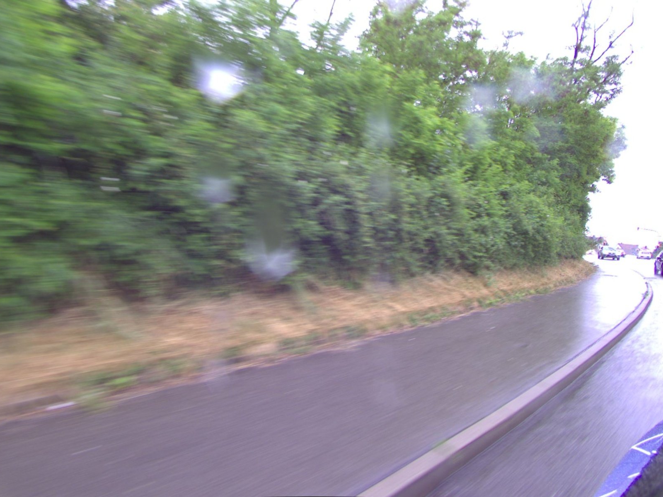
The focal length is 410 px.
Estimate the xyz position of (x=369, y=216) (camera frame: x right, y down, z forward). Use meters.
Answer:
(0.66, -0.53, 7.12)

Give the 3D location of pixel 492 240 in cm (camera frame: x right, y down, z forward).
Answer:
(403, -21, 1051)

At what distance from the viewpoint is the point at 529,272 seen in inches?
505

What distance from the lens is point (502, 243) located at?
10918mm

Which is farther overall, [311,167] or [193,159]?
[311,167]

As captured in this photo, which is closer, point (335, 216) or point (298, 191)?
point (298, 191)

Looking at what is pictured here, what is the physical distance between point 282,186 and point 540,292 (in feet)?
29.7

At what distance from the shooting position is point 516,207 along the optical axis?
481 inches

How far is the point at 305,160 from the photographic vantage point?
6.38 meters

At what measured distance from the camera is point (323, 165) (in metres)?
6.45

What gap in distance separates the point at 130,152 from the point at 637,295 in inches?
526

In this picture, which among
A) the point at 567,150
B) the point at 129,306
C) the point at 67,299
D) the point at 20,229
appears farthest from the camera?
the point at 567,150

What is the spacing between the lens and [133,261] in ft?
14.9

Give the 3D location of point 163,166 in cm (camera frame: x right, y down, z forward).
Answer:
(-198, -92, 475)

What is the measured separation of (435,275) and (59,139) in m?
7.07

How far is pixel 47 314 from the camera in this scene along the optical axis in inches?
158

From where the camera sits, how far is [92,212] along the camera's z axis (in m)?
4.26

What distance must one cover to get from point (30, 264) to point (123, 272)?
0.92 meters

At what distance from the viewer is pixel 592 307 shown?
9433mm

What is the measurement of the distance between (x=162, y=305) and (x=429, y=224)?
521cm

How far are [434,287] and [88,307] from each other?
6268 millimetres

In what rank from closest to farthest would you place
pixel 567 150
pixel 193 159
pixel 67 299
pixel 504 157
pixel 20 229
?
pixel 20 229
pixel 67 299
pixel 193 159
pixel 504 157
pixel 567 150

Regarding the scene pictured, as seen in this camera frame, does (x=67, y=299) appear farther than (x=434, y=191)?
No
